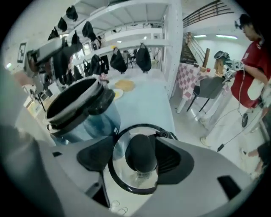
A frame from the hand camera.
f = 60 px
How far into the scene is point column 100, row 65, counting from the camera, in millimetres?
Approximately 594 mm.
Is point column 135, row 72 farther from the camera than the pale blue desk located at column 148, row 106, or is it the other way around?
Point column 135, row 72 is the more distant one.
Is point column 127, row 83 in front of point column 101, row 142, as seen from the camera? Write 1 for yes and 0 for no.
0
Camera distance of point column 160, row 74, in millimetres?
Estimated at 857 mm.
What distance is point column 98, row 120 from the camera at, in millimetres?
About 155 mm.
Can you tell how far point column 80, row 91 is from the camera, in millimetres?
I'd say 226 mm.
